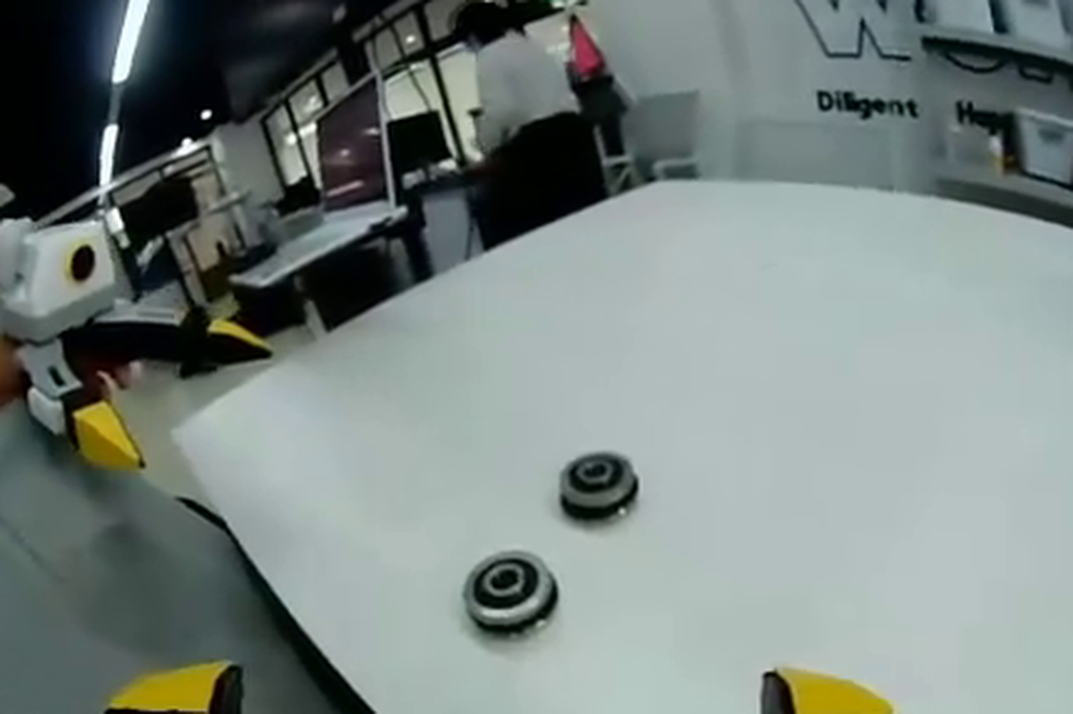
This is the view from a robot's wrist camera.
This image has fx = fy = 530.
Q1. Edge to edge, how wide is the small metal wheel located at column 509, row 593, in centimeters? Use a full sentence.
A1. To grasp the small metal wheel located at column 509, row 593, the gripper must open about 4.1 centimeters.

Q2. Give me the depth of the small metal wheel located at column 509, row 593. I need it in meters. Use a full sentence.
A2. From the viewpoint of this photo, the small metal wheel located at column 509, row 593 is 0.225 meters away.

